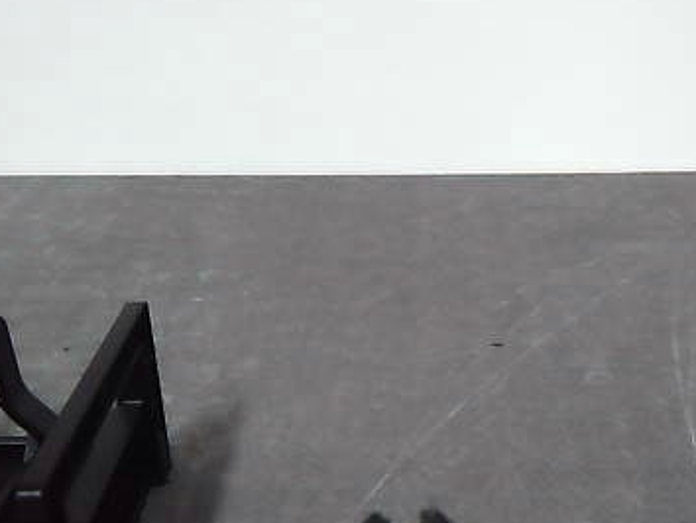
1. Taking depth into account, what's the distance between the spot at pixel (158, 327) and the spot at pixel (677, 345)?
28 cm
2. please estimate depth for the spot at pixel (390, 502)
35 cm
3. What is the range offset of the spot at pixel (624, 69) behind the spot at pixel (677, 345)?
24 cm
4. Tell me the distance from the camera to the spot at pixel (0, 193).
70 cm
